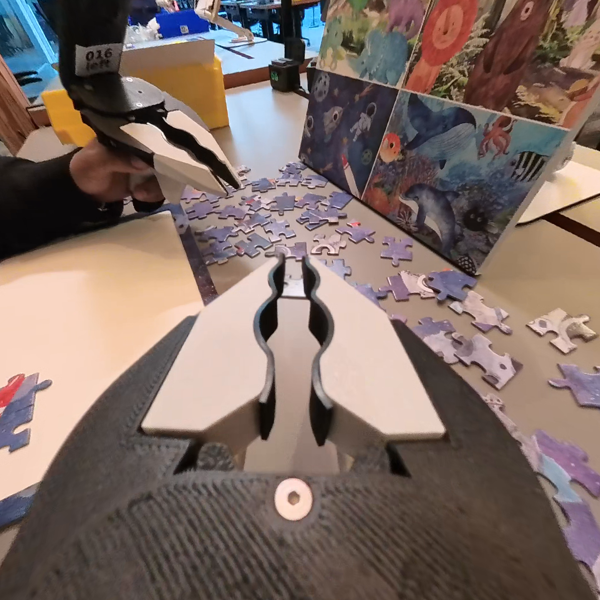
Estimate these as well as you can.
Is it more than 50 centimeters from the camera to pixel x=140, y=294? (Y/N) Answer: N
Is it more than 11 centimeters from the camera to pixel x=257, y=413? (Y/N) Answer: N
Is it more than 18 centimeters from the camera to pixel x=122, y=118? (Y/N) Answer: Y
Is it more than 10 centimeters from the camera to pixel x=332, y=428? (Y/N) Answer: N
